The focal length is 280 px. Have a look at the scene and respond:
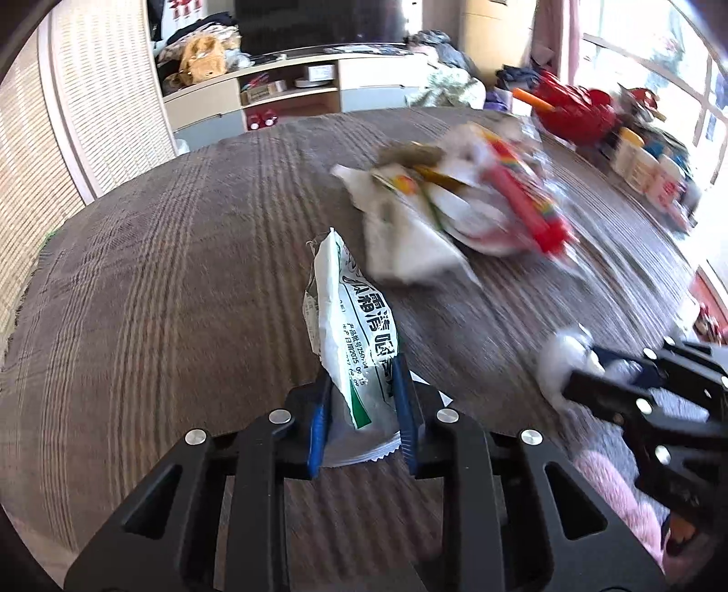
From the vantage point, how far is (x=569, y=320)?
0.140 meters

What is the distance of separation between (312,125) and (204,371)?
1.197 ft

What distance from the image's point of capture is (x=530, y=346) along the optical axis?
5.14 inches

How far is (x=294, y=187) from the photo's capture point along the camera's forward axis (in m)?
0.230

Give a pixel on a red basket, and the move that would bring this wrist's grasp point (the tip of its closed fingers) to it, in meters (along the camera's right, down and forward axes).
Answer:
[573, 114], offset (0.409, -0.388, 0.217)

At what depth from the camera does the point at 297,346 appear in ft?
0.439

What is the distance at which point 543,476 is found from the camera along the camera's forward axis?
0.155 ft

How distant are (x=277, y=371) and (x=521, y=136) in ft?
0.767

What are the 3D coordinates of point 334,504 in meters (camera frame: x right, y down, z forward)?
(-0.013, 0.083, 0.088)

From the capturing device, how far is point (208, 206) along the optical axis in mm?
220

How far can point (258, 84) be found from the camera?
3.421ft

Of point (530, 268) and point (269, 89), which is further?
point (269, 89)

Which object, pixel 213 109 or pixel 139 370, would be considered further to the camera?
pixel 213 109

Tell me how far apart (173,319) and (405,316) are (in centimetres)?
13.9

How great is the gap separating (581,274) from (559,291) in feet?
0.120

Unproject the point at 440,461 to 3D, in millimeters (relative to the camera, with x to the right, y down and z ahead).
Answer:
(19, 43, 61)

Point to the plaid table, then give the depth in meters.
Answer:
[182,255], 0.180 meters

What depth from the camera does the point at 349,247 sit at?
17.8 cm

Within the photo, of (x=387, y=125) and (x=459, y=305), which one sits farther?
(x=387, y=125)
